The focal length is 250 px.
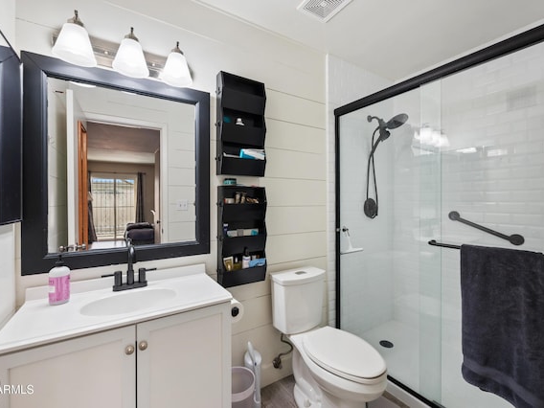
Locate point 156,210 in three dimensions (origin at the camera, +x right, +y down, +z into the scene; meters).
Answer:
(-0.66, 0.04, 1.43)

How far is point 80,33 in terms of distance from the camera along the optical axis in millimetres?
1128

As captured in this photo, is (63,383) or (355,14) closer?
(63,383)

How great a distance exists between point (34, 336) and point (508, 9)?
9.37ft

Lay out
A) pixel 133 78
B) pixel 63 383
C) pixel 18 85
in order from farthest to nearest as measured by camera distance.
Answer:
pixel 133 78, pixel 18 85, pixel 63 383

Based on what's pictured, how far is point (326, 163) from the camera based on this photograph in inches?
80.7

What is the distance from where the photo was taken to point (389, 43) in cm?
191

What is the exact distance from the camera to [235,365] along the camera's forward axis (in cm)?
160

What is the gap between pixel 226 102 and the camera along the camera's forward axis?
151 centimetres

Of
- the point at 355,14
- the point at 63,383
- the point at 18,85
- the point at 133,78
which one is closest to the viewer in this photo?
the point at 63,383

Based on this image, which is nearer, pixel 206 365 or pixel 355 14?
pixel 206 365

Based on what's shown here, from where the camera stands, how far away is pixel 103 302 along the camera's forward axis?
114cm

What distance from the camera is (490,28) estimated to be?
172cm

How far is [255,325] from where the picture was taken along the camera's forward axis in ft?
5.53

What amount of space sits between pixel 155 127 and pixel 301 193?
1.07 metres

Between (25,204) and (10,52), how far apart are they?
60cm

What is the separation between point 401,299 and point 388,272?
0.24 meters

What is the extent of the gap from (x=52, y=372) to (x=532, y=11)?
9.90 ft

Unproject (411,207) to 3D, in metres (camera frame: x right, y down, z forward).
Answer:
(1.13, 0.03, 2.02)

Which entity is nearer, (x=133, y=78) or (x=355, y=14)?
(x=133, y=78)

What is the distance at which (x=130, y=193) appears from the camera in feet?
4.52

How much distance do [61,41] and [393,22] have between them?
1.89 m

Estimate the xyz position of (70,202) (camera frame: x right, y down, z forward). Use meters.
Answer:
(-0.99, -0.01, 1.23)
